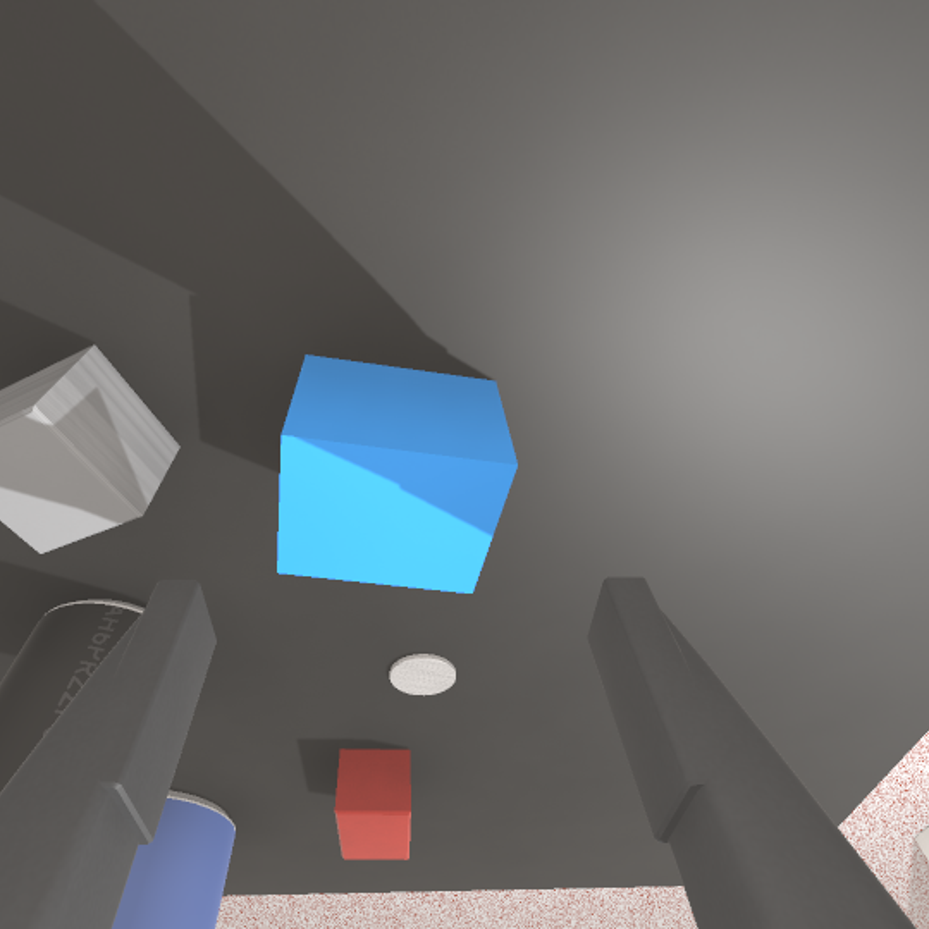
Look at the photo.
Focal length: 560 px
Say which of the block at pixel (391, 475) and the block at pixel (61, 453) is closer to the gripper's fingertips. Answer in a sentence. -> Closer one's the block at pixel (391, 475).
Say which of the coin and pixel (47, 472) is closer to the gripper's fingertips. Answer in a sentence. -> Closer one's pixel (47, 472).
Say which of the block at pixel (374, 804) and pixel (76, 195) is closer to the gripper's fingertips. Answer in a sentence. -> Closer one's pixel (76, 195).
